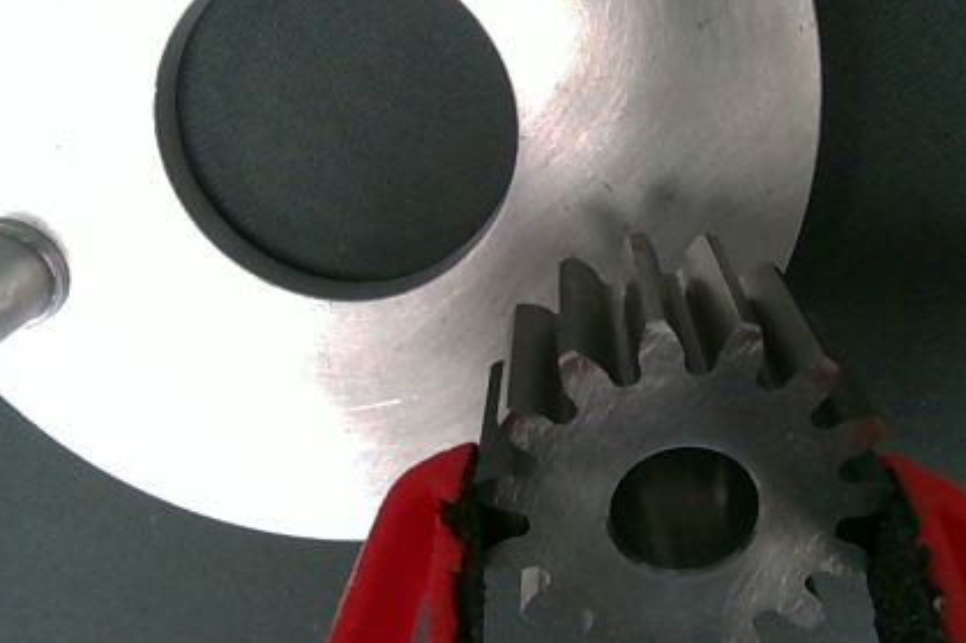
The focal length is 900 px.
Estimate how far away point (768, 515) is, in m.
0.09
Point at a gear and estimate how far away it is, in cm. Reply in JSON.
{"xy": [681, 429], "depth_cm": 8.6}
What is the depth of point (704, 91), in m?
0.12
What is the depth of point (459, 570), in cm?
7.9
